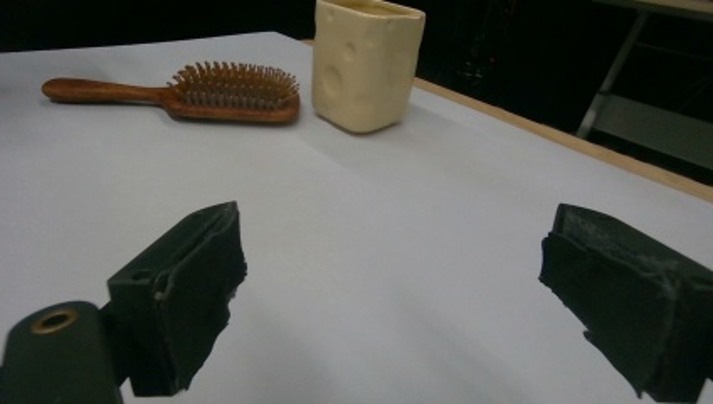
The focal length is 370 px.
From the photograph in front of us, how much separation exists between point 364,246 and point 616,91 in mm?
1621

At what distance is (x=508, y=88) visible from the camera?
176.5cm

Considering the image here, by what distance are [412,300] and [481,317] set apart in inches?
1.52

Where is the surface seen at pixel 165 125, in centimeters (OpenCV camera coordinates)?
(-17.7, -7.1, 33.9)

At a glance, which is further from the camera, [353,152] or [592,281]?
[353,152]

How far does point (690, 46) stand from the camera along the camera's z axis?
48.64 inches

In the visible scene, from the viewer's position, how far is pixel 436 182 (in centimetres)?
31.0

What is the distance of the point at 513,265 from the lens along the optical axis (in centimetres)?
23.9

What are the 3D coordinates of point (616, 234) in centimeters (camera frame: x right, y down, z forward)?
(5.3, 0.7, 7.4)

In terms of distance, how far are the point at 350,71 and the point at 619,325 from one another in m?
0.298

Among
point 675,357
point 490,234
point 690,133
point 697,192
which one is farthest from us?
point 690,133

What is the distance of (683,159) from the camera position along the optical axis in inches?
54.06

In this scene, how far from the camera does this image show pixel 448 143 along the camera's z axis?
37.3 centimetres

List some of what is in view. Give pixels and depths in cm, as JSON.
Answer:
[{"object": "brush", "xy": [177, 93], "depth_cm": 35.0}]

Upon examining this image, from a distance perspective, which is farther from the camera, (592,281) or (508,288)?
(508,288)

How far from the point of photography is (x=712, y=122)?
1.281 metres

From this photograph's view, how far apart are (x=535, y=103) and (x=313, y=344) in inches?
69.16

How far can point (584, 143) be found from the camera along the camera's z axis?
445 millimetres
